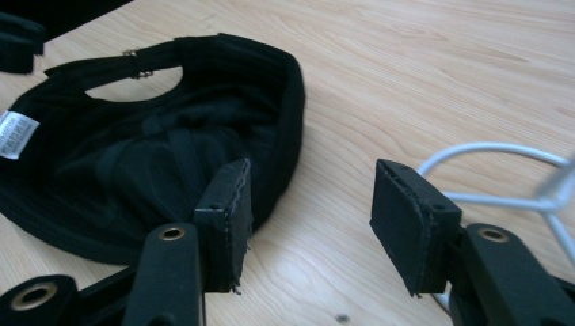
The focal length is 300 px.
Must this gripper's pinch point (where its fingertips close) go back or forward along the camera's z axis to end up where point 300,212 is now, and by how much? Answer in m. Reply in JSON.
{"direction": "forward", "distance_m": 0.082}

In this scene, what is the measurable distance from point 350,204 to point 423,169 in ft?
0.187

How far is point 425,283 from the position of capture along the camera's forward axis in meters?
0.076

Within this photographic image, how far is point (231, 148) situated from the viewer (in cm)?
20.6

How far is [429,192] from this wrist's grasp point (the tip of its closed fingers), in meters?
0.044

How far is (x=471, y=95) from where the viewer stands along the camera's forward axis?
245mm

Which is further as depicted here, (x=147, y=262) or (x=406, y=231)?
(x=406, y=231)

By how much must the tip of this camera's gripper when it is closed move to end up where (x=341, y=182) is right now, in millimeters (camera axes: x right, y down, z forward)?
(29, 7, 93)

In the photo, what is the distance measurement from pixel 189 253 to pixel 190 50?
0.713ft

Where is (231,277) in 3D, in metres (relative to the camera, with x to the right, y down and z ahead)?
(-0.014, 0.029, 0.074)

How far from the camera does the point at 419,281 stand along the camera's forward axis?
76 millimetres

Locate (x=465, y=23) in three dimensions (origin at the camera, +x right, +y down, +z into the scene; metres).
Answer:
(0.191, -0.148, 0.312)

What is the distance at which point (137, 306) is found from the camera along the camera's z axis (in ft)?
0.159

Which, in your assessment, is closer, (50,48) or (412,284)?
(412,284)

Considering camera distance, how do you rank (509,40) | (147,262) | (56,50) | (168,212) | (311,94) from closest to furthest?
(147,262) → (168,212) → (311,94) → (509,40) → (56,50)

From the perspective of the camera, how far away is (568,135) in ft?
0.692

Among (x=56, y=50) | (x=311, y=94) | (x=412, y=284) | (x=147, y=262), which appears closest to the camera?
(x=147, y=262)

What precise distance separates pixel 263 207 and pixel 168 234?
11.4 cm

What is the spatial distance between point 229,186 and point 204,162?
0.117 metres

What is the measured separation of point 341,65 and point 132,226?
226mm

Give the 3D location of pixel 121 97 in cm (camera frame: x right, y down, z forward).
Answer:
(-16.4, -6.5, 29.0)

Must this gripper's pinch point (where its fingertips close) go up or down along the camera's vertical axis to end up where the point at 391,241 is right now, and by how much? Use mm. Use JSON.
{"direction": "down", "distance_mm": 18}

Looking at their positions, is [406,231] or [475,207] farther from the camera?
[475,207]

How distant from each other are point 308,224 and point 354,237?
0.097 ft

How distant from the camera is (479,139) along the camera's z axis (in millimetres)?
216

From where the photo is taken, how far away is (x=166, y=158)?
18.9 centimetres

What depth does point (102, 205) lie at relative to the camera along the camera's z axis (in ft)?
0.641
